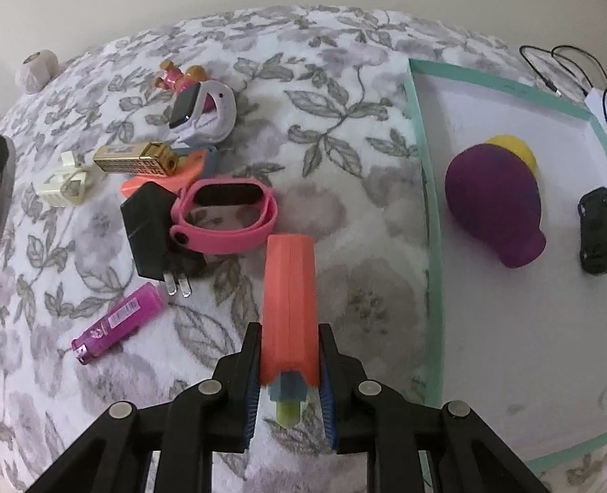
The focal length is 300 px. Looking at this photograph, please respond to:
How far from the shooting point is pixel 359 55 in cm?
25.0

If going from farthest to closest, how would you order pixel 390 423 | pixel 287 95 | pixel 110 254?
pixel 287 95 → pixel 110 254 → pixel 390 423

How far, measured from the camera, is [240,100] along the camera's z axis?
23.7 centimetres

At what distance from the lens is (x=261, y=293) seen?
16.4cm

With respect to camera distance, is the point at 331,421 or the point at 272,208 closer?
the point at 331,421

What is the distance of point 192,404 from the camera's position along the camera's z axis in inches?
2.63

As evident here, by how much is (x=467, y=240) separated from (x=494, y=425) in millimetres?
112

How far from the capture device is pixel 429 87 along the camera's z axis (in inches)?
8.49

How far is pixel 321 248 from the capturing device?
0.172 metres

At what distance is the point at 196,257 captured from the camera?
6.31 inches

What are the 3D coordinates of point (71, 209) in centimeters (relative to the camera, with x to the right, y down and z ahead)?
(-21.3, -3.6, 21.1)

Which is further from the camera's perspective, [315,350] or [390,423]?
[315,350]

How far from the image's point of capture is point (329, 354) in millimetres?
95

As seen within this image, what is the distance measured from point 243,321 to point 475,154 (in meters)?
0.155

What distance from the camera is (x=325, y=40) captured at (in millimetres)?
268

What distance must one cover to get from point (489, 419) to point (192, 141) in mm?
259

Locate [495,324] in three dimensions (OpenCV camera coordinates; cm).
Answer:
(11.1, 4.4, 14.0)

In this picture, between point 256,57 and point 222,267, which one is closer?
point 222,267

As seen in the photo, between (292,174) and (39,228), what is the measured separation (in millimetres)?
260

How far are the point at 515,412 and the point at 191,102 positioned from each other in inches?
11.30

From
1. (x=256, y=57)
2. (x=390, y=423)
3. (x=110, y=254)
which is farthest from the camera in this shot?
(x=256, y=57)

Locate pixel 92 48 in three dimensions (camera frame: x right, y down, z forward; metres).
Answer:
(-0.467, -0.458, 0.425)

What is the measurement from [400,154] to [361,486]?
20.8 cm
